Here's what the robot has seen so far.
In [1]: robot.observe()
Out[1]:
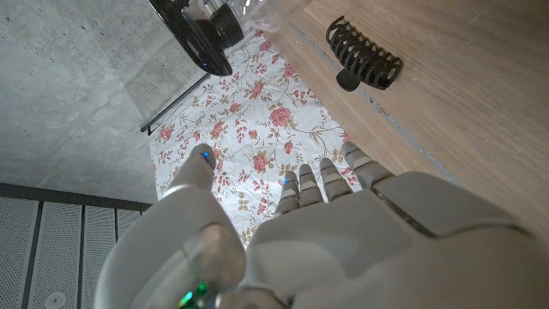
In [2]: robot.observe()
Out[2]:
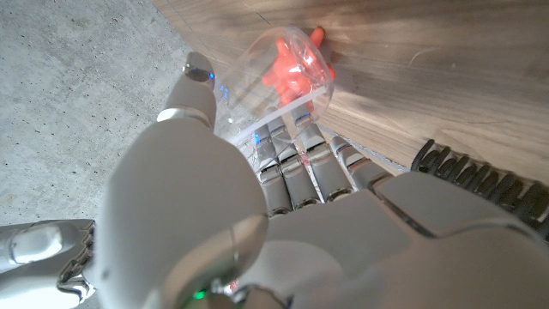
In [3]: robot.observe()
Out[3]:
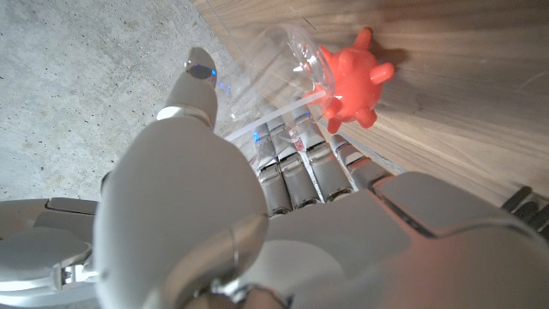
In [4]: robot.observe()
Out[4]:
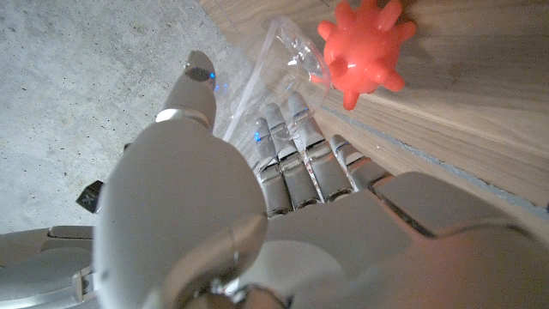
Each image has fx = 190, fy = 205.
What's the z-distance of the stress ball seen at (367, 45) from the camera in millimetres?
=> 115
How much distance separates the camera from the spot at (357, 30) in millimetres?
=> 115
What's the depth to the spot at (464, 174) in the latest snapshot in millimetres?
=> 198
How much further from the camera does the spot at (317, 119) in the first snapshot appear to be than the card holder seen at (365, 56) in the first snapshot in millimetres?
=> 425
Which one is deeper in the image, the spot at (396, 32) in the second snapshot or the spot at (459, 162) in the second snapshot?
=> spot at (459, 162) in the second snapshot
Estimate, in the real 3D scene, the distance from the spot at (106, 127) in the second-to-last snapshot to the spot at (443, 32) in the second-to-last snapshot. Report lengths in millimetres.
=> 871
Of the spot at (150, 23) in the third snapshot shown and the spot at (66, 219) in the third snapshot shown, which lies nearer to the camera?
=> spot at (66, 219) in the third snapshot shown
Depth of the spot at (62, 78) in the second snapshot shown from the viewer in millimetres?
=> 561
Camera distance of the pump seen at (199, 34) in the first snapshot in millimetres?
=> 167
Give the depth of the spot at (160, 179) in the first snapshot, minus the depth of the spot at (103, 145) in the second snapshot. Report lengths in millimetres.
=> 248
